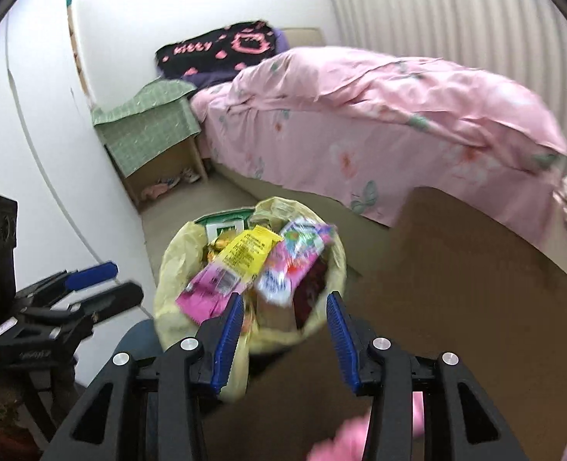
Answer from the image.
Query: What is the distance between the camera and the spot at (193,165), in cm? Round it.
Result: 174 cm
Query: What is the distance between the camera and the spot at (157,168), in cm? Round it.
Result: 165 cm
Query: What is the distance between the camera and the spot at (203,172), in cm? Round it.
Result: 164 cm
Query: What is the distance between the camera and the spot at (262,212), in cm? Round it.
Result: 36 cm
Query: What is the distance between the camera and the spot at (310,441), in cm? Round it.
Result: 12 cm
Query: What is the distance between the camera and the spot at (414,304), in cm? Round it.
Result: 20 cm
